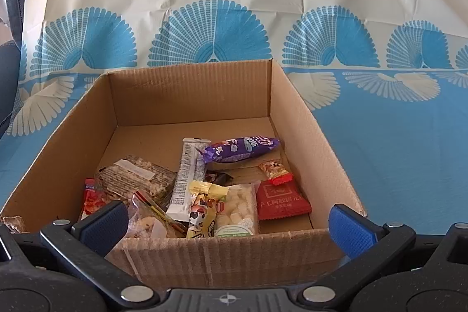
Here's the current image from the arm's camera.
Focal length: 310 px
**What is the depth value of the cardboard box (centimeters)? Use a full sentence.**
From where the picture was taken, the cardboard box is about 49.9cm away.

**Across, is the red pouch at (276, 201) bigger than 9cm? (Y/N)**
N

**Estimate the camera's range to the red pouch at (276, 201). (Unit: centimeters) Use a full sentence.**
From the lens, the red pouch at (276, 201) is about 31.5cm away.

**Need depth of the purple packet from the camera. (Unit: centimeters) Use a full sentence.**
Along the camera's viewing axis, the purple packet is 39.2cm out.

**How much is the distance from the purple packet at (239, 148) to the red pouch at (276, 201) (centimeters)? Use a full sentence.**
The distance from the purple packet at (239, 148) to the red pouch at (276, 201) is 9.9cm.

